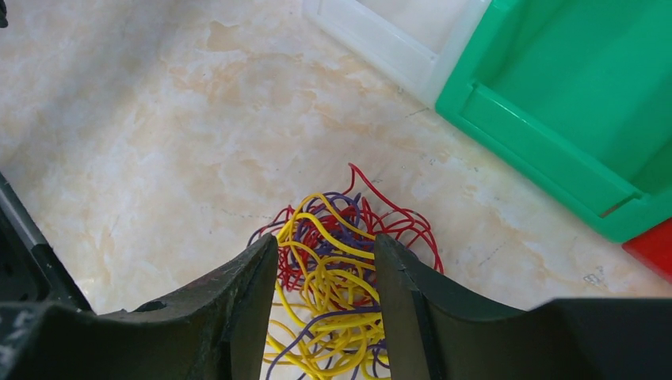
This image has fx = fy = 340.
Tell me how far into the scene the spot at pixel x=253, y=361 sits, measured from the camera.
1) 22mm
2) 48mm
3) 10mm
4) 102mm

4

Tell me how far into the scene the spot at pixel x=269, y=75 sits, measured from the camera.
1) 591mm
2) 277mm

2

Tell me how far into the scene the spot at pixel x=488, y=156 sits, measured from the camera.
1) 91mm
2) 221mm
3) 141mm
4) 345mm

2

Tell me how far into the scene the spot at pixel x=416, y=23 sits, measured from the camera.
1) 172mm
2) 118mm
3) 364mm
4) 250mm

4

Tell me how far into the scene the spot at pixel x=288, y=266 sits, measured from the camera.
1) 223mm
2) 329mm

1

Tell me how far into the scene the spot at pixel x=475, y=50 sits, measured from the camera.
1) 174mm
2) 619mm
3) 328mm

1

